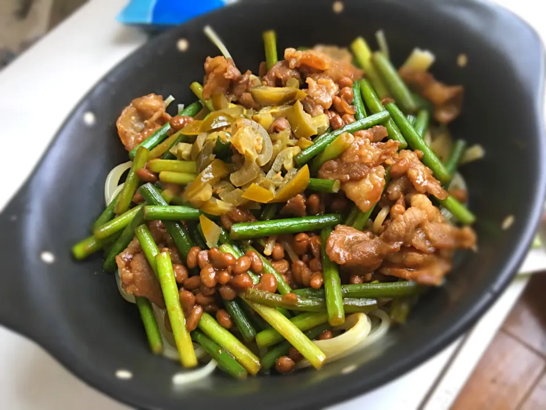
Operator: Planning a pinch grasp on the stir-fried dish: how wide is it (metres)?
Robot: roughly 0.184 metres
Operator: So how far away from us is the cooked meat slice at (x=358, y=247) in this picture (metres)?
Robot: roughly 0.287 metres
Operator: how long the yellow pickled vegetable at (x=276, y=95) is (metres)?
Robot: roughly 0.029 metres
Operator: How wide does the yellow pickled vegetable at (x=276, y=95) measure (metres)?
Robot: roughly 0.009 metres
